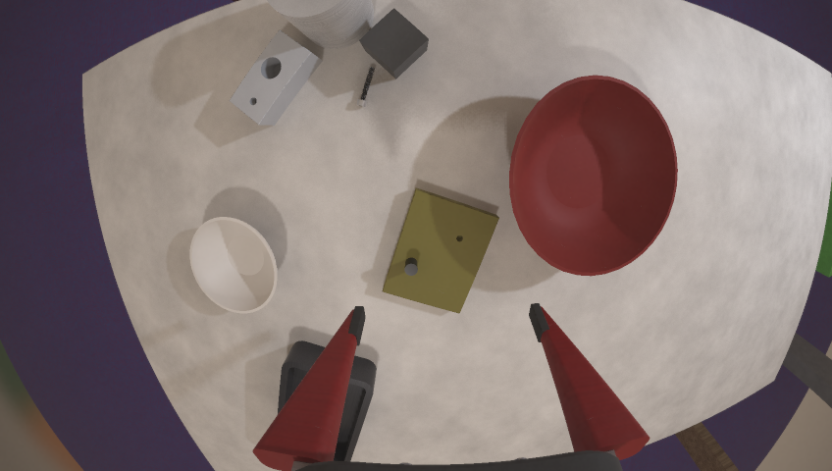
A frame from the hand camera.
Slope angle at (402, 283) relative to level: 0 deg
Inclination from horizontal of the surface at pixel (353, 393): 0 deg
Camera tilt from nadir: 17 deg
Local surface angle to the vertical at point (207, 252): 39 deg
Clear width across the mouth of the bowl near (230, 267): 8.6cm
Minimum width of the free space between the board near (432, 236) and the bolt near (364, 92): 7.8cm
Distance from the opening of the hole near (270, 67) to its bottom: 2.5cm
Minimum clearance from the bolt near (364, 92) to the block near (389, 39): 0.5cm
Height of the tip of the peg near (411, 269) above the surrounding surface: 1.4cm
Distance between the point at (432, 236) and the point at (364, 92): 12.9cm
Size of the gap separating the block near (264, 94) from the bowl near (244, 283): 7.9cm
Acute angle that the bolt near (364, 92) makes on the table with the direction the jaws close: 72 deg
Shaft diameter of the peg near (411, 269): 1.1cm
